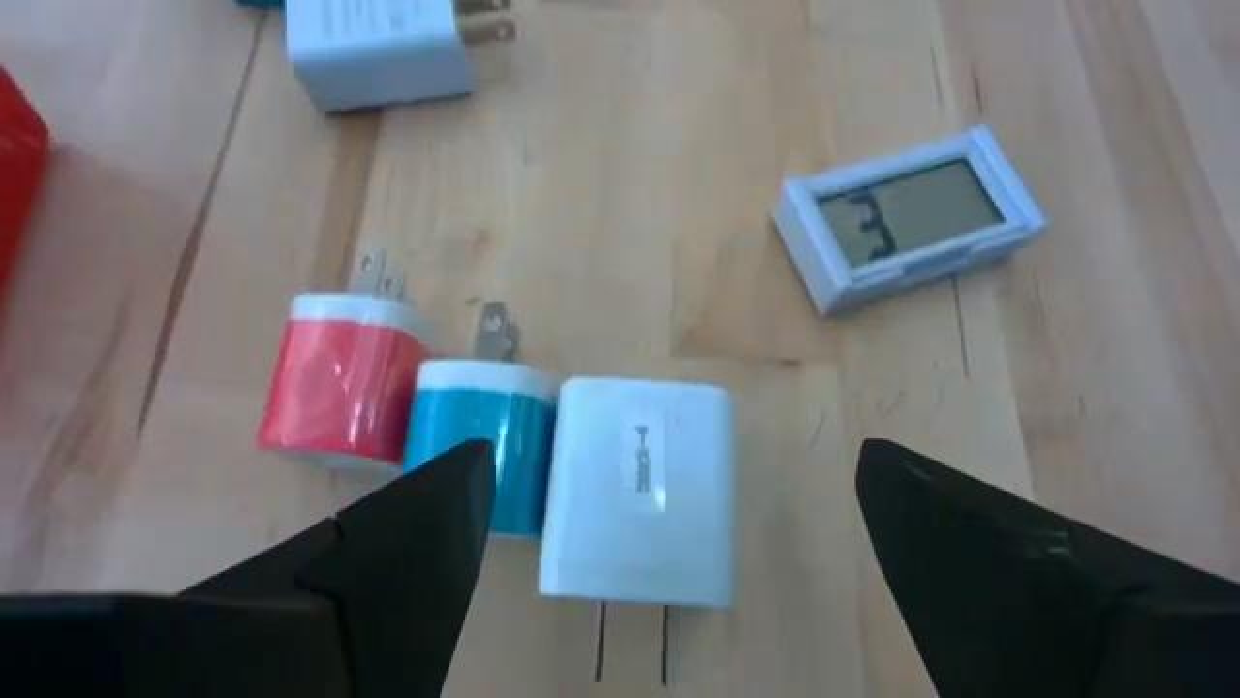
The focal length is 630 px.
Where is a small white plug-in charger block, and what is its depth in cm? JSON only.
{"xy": [644, 491], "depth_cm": 12.2}
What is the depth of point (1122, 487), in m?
0.153
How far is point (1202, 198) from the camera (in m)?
0.184
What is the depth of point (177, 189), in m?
0.175
